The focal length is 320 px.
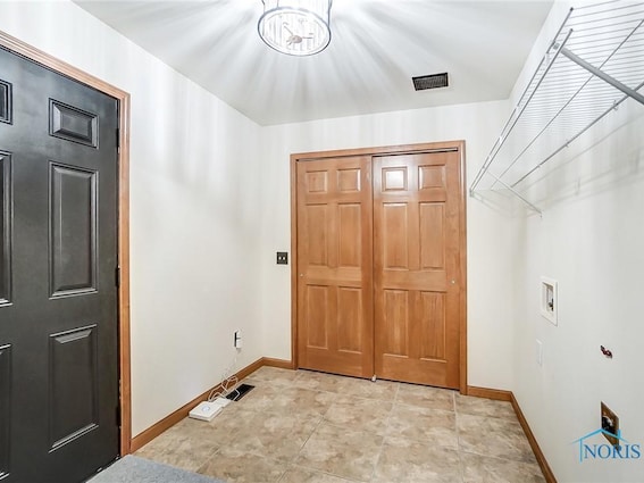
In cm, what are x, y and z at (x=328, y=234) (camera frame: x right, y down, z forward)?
(7, -7, 316)

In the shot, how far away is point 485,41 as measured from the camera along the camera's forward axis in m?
1.87

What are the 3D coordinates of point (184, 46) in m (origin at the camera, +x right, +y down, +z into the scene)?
(-0.85, -1.22, 2.02)

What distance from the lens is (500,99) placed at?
8.58ft

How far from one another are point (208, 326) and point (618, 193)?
2.66m

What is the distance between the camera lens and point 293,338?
328cm

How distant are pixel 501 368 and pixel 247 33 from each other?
3.10 metres

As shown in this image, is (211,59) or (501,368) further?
(501,368)

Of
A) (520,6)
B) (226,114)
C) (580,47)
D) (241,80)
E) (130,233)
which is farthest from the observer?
(226,114)

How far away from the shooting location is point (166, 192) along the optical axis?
227 centimetres

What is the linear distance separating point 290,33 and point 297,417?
2.48 metres

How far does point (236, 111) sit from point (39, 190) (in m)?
1.81

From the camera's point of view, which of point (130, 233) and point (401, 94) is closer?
point (130, 233)

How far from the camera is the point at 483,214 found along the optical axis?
2.67 metres

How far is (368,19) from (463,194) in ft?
5.30

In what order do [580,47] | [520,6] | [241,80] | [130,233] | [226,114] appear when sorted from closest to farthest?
[580,47]
[520,6]
[130,233]
[241,80]
[226,114]

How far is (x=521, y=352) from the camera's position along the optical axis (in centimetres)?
230

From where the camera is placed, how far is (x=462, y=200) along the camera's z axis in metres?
2.71

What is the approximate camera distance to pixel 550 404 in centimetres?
169

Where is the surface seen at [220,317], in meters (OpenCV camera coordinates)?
(-0.87, 0.66, 2.80)

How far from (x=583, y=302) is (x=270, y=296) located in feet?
8.79

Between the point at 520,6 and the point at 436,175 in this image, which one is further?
the point at 436,175

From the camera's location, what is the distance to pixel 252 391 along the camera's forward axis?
2.82 m
